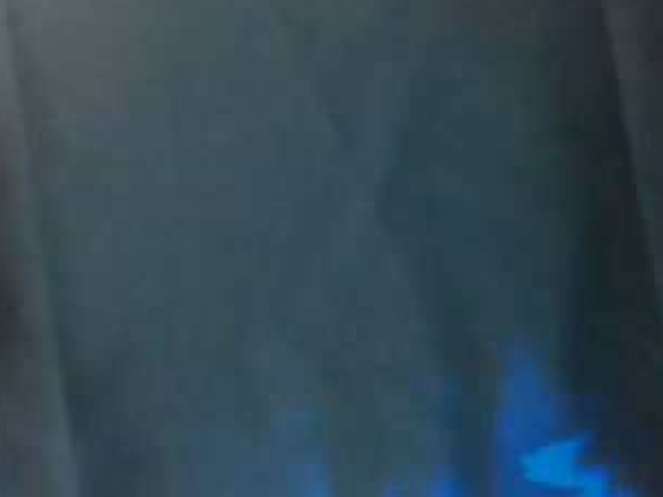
what is distance between point 309,452 and point 583,112
(A) 30.8 inches
(B) 18.0 inches
(C) 6.1 inches
(D) 10.5 inches
Answer:
C
is point 445,384 closer than 8 inches to the camera
(A) No
(B) Yes
Answer:
A
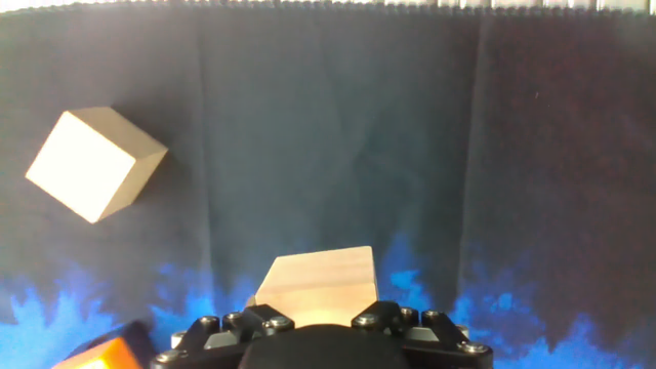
what is distance between point 38,201 and point 275,40
(A) 3.2 inches
(B) 6.7 inches
(C) 4.6 inches
(D) 9.7 inches
Answer:
D
is point 21,338 closer than 9 inches to the camera
(A) Yes
(B) No
Answer:
B
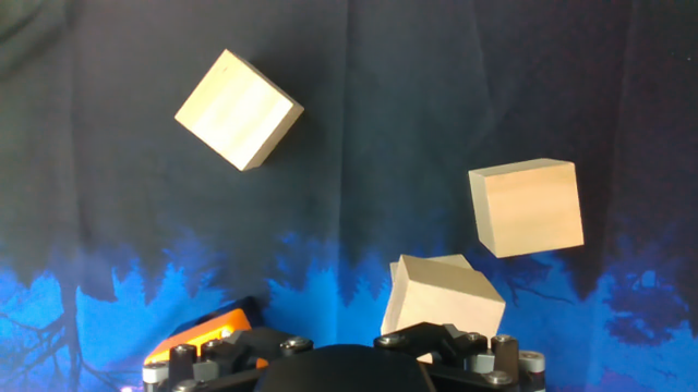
what is distance between point 490,71 and point 339,240
(A) 4.0 inches
(B) 7.2 inches
(C) 12.8 inches
Answer:
B
is point 490,71 closer than 10 inches to the camera
(A) Yes
(B) No
Answer:
B
